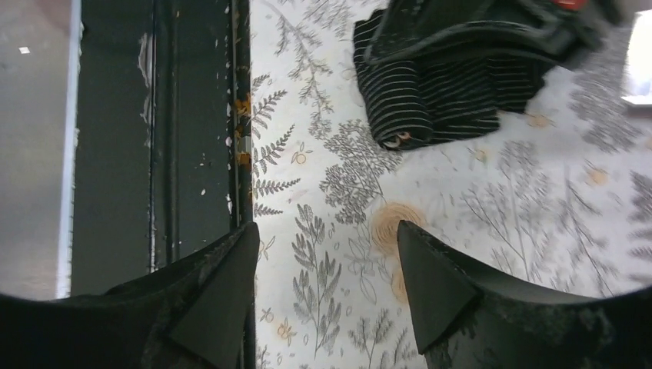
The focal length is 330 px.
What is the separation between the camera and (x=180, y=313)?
0.073m

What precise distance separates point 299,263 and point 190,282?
0.170m

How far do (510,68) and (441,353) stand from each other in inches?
8.98

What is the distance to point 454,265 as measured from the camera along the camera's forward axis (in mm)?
92

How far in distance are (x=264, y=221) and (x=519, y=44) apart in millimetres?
198

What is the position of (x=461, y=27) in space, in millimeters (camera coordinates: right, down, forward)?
(71, -86, 176)

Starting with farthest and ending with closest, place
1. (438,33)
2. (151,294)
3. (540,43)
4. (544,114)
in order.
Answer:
(544,114) > (438,33) > (540,43) > (151,294)

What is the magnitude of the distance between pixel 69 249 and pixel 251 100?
0.176 m

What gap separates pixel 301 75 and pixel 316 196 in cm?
9.9

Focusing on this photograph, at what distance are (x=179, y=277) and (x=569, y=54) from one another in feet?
0.662

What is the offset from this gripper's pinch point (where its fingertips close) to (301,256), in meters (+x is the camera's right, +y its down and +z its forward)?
(-0.020, 0.032, 0.099)

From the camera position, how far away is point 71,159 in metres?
0.254

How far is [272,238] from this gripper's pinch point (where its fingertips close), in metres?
0.110

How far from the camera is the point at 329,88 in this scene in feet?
0.874

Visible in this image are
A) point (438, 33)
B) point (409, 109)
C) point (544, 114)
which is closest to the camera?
point (438, 33)

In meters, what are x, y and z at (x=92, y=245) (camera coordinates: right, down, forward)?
(-0.176, 0.043, 0.245)

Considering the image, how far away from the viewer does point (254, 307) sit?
0.243 metres

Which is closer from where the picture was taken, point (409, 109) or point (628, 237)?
point (409, 109)

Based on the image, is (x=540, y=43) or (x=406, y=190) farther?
(x=406, y=190)

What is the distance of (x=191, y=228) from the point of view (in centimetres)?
24.9

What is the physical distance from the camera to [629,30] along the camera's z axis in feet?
0.900

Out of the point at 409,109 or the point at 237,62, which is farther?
the point at 237,62

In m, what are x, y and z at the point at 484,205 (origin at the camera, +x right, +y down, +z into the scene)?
(0.119, 0.013, 0.254)

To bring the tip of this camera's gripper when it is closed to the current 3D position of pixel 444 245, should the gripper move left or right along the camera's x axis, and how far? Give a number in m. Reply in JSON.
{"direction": "right", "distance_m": 0.039}

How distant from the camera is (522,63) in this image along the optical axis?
0.804 ft

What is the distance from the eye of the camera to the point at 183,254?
24.6cm

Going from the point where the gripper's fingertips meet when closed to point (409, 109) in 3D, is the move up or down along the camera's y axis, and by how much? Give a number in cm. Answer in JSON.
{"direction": "up", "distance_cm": 7.0}
